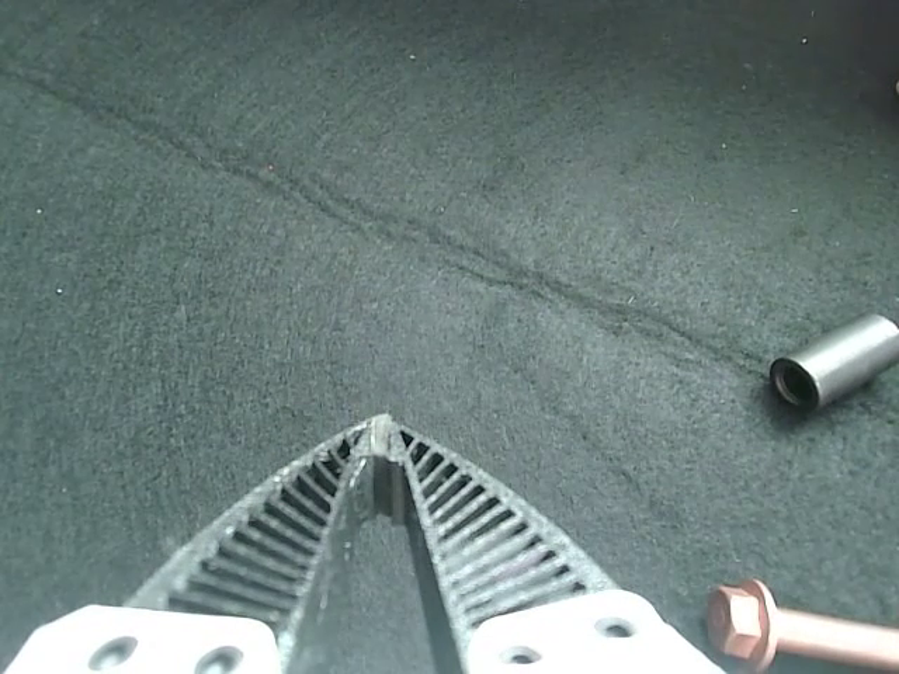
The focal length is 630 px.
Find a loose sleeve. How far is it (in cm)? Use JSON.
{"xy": [837, 362], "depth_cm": 20.6}
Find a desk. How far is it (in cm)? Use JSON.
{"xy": [423, 211], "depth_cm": 26.8}
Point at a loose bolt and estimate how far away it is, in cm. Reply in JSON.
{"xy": [802, 631], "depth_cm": 15.9}
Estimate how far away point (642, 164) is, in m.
0.277
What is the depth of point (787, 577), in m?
0.171
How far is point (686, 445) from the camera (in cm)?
19.5
